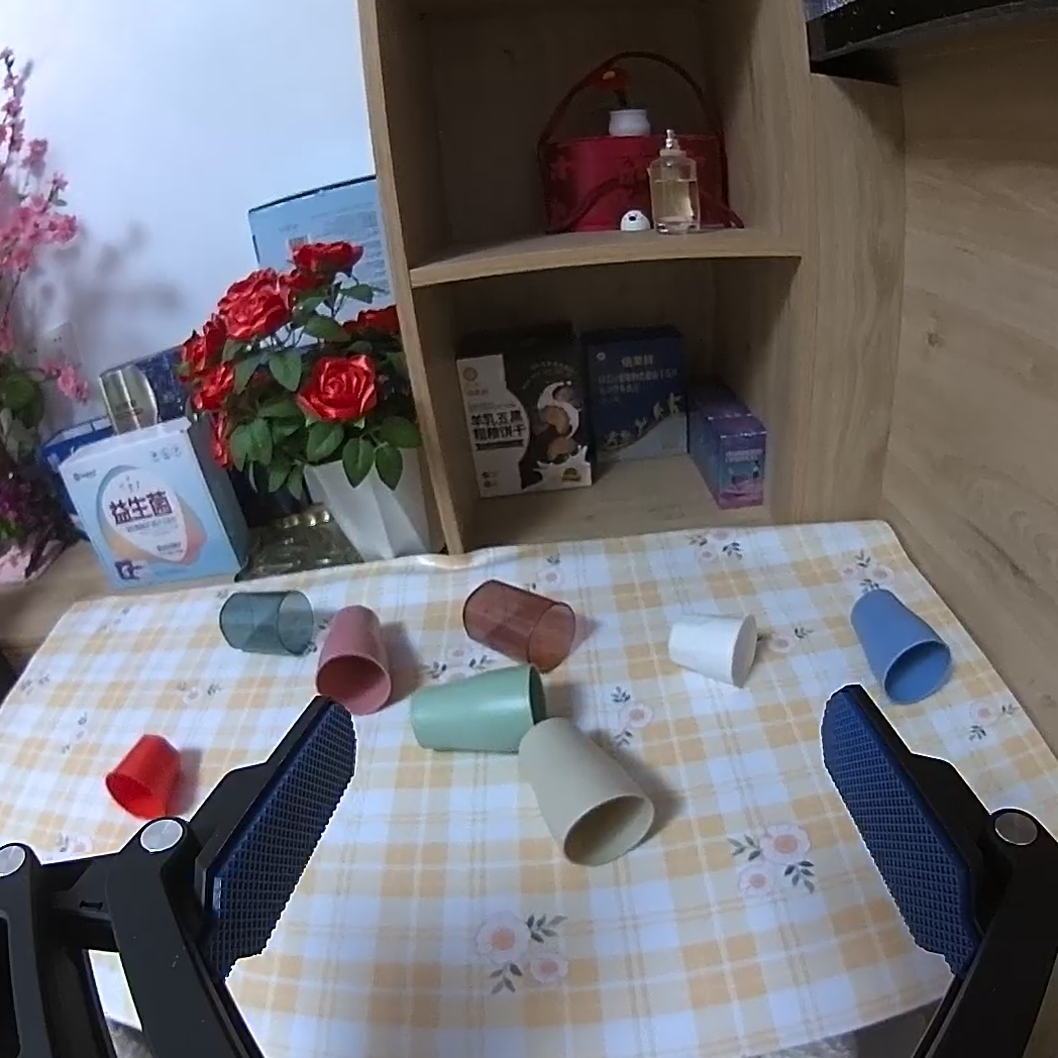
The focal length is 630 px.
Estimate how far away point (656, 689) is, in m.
0.557
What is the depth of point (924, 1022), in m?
0.262
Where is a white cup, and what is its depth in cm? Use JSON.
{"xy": [707, 643], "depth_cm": 53.4}
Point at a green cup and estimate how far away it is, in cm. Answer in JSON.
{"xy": [483, 712], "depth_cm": 47.7}
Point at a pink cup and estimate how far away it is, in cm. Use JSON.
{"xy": [353, 675], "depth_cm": 57.8}
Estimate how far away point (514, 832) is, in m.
0.439
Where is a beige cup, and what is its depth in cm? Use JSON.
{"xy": [590, 789], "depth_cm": 39.2}
